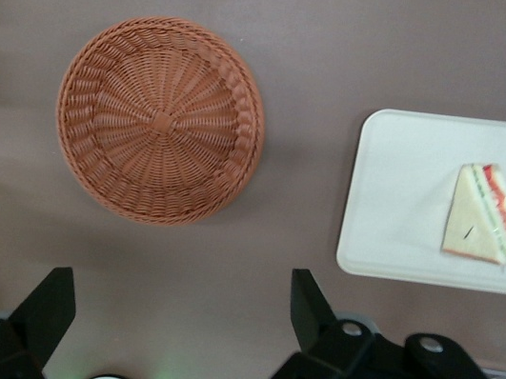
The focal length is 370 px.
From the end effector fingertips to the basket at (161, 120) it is 40.8 cm.
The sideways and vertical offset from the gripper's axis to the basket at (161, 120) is 6.3 cm left and 3.9 cm up.
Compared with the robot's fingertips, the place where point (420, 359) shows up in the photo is lower.
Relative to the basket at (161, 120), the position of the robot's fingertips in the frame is lower.
